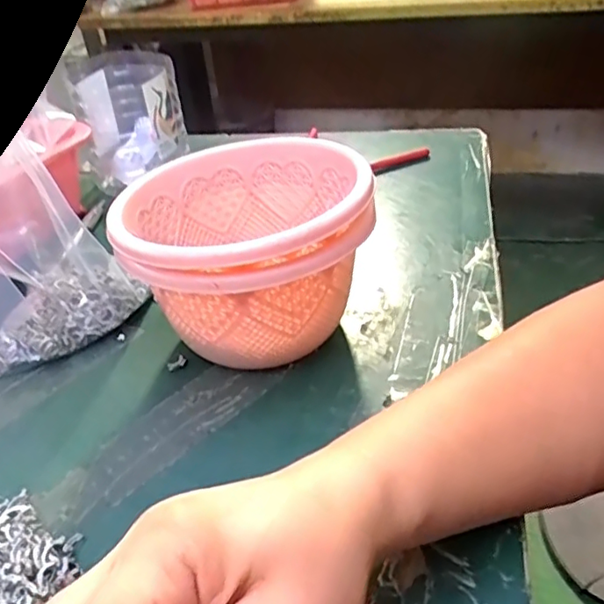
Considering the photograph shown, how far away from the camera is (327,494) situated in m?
0.189

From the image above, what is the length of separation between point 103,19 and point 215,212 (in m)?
1.261

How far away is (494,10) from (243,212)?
99.6 cm

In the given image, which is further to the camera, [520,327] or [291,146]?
[291,146]

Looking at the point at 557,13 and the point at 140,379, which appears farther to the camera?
the point at 557,13

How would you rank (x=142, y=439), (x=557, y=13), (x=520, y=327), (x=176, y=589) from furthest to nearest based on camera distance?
(x=557, y=13)
(x=142, y=439)
(x=520, y=327)
(x=176, y=589)

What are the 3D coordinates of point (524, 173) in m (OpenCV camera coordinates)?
(0.820, -0.474, 2.177)

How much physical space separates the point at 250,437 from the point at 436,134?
1.440ft

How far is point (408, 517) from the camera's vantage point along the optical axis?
204 mm

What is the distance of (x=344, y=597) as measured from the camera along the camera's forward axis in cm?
17.2

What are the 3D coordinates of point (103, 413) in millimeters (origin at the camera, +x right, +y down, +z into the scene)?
(-115, 65, 343)

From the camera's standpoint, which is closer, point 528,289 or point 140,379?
point 140,379

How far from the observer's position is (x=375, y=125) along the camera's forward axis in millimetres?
2137

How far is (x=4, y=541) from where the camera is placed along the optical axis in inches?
10.49

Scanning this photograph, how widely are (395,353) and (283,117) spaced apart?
76.91 inches

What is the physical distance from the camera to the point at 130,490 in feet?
0.972

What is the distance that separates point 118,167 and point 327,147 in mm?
304

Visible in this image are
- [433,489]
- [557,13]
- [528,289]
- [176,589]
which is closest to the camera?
[176,589]

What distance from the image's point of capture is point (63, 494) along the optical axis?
29.8 centimetres

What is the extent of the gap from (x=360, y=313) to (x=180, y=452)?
15.1 centimetres

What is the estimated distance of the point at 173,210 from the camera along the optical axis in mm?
385

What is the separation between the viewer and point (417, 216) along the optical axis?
493 millimetres

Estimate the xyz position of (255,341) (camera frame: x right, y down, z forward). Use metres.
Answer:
(-0.026, 0.022, 0.326)
